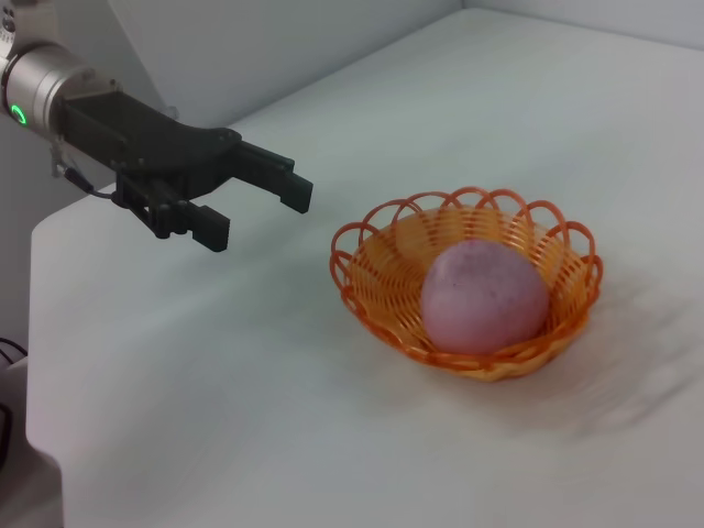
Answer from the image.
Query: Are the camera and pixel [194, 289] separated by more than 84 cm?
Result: no
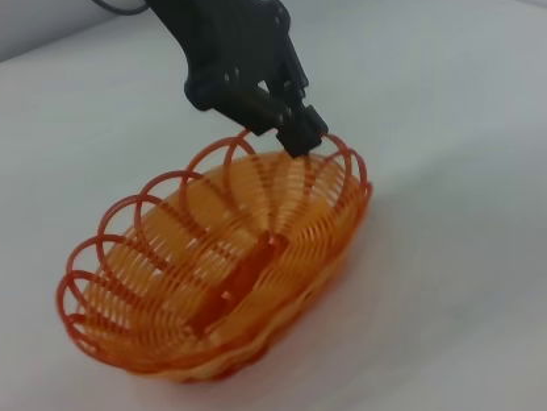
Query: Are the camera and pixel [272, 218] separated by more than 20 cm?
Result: yes
